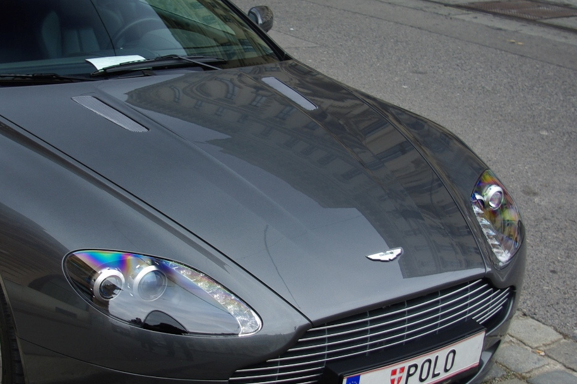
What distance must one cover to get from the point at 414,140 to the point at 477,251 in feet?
2.26

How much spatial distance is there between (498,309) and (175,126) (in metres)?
1.22

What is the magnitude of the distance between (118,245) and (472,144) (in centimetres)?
413

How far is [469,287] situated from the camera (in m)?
2.74

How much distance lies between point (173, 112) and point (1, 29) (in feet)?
2.95

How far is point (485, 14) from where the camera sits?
38.1 feet

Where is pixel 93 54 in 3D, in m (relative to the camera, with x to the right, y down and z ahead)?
(-0.80, -0.56, 3.56)

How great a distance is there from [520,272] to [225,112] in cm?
116

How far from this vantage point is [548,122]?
6816 mm

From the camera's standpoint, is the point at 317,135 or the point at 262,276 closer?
the point at 262,276

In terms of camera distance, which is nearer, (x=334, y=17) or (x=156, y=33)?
(x=156, y=33)

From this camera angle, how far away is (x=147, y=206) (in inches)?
101

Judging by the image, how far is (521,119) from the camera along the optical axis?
6.84 metres

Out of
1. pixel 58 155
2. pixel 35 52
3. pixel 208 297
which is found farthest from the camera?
pixel 35 52

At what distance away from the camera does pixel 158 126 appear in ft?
9.94

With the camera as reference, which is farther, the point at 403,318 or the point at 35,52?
the point at 35,52

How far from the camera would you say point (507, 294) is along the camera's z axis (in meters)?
2.94

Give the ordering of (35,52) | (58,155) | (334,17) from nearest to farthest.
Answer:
(58,155)
(35,52)
(334,17)

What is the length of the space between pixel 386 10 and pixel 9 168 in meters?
9.37

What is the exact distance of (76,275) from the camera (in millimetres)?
2377

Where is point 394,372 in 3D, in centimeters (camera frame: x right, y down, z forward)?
(29, 50, 250)

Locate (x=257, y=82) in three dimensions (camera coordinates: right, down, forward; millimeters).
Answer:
(-124, -444, 3581)

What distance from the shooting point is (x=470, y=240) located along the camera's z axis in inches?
112
